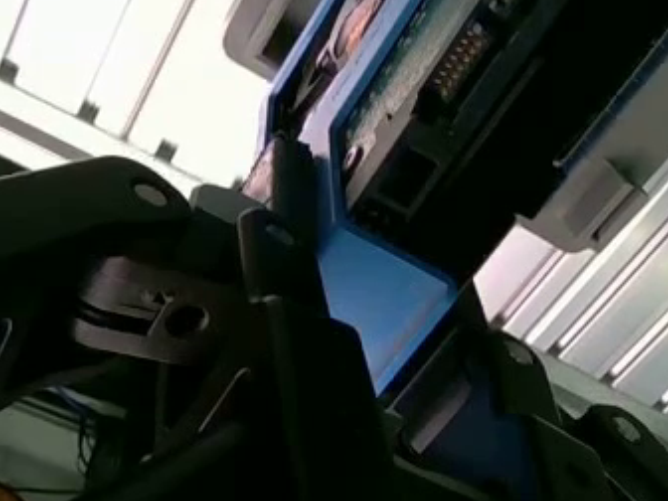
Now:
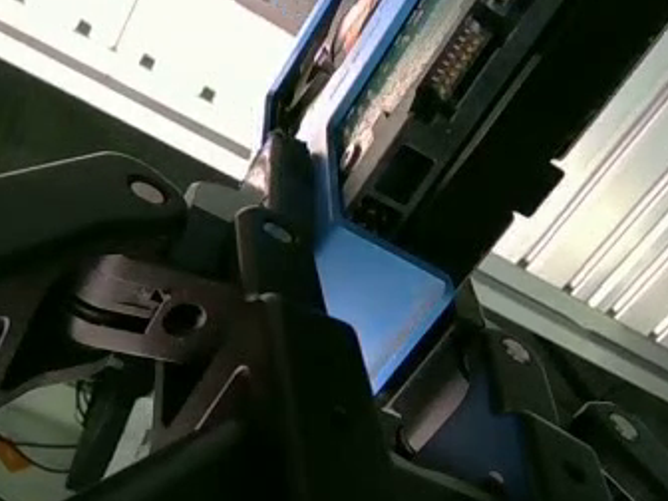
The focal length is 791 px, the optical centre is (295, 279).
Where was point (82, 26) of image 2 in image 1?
[86, 110]
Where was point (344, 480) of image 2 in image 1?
on the gripper
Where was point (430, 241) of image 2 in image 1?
moved
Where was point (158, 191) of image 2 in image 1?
on the gripper
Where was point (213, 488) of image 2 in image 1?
on the gripper
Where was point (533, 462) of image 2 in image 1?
on the gripper
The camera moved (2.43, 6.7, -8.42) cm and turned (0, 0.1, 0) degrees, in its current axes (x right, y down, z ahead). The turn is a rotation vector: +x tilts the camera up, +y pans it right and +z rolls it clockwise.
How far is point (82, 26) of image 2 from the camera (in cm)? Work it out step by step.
Same point in image 1: (86, 110)
Lens distortion: small
Corrected for the turn = (86, 110) rotated by (0, -0.1, 0) degrees = (85, 110)
Parallax in y = 110 - 26 = 84 px
Pixels from centre = 110 - 279 = -169 px
Depth = (focal length × move down - pixels from centre × move ahead) / parallax = (791 × 6.7 - (-169) × (-8.42)) / 84 = (5299.7 - 1422.98) / 84 = 3876.72 / 84 = 46.2 cm
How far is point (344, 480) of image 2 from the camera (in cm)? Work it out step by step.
Same point in image 1: it moves with the camera, so can't triangulate
Depth by eye ≈ 7.9 cm
